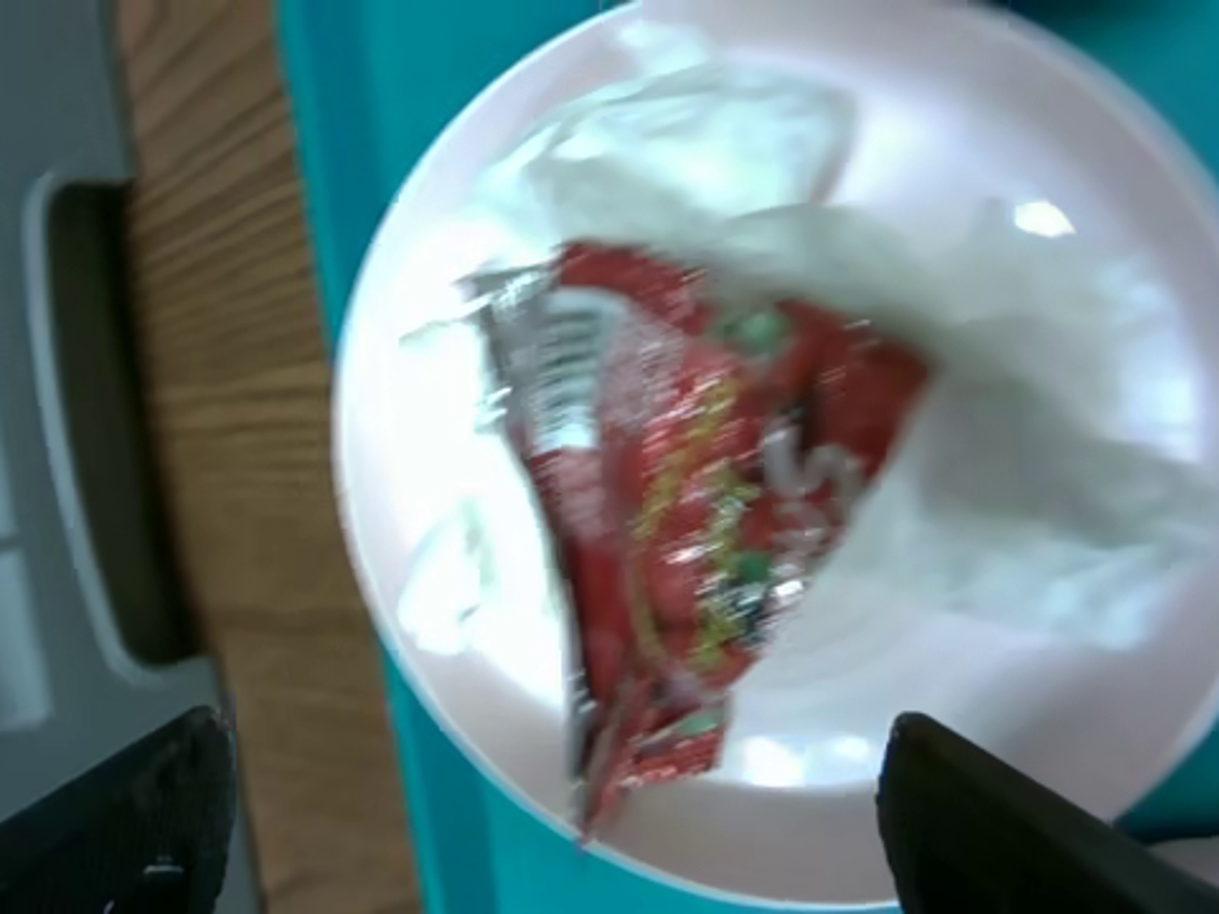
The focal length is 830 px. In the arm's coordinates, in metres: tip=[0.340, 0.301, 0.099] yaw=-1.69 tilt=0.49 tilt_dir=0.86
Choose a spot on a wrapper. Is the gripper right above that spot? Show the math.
Wrapper: pixel (689, 509)
Spot straight below the gripper: (661, 632)
Gap right in the picture ≈ 0.004 m
Gap up in the picture ≈ 0.022 m
Picture right, in the arm's axes = (cos(yaw), sin(yaw)) = (cos(-1.69), sin(-1.69)) = (-0.119, -0.993)
Picture up, in the arm's axes = (-sin(yaw), cos(yaw)) = (0.993, -0.119)
Move = gap right · picture right + gap up · picture up = 0.004 · (-0.119, -0.993) + 0.022 · (0.993, -0.119) = (0.021, -0.007) m
Target = tip + move = (0.340, 0.301) + (0.021, -0.007) = (0.361, 0.294) m
Distance to move = √(0.021² + (-0.007)²) = 0.022 m
Lined up (within 0.02 m)? 0.022 ≥ 0.02, so no
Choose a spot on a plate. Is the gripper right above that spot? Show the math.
Plate: pixel (1197, 303)
Spot straight below the gripper: (661, 632)
Gap right in the picture ≈ 0.077 m
Gap up in the picture ≈ 0.053 m
Picture right, in the arm's axes = (cos(yaw), sin(yaw)) = (cos(-1.69), sin(-1.69)) = (-0.119, -0.993)
Picture up, in the arm's axes = (-sin(yaw), cos(yaw)) = (0.993, -0.119)
Move = gap right · picture right + gap up · picture up = 0.077 · (-0.119, -0.993) + 0.053 · (0.993, -0.119) = (0.043, -0.083) m
Target = tip + move = (0.340, 0.301) + (0.043, -0.083) = (0.383, 0.218) m
Distance to move = √(0.043² + (-0.083)²) = 0.093 m
Lined up (within 0.02 m)? 0.093 ≥ 0.02, so no
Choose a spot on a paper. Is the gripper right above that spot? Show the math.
Paper: pixel (996, 435)
Spot straight below the gripper: (661, 632)
Gap right in the picture ≈ 0.049 m
Gap up in the picture ≈ 0.028 m
Picture right, in the arm's axes = (cos(yaw), sin(yaw)) = (cos(-1.69), sin(-1.69)) = (-0.119, -0.993)
Picture up, in the arm's axes = (-sin(yaw), cos(yaw)) = (0.993, -0.119)
Move = gap right · picture right + gap up · picture up = 0.049 · (-0.119, -0.993) + 0.028 · (0.993, -0.119) = (0.022, -0.052) m
Target = tip + move = (0.340, 0.301) + (0.022, -0.052) = (0.362, 0.249) m
Distance to move = √(0.022² + (-0.052)²) = 0.056 m
Lined up (within 0.02 m)? 0.056 ≥ 0.02, so no
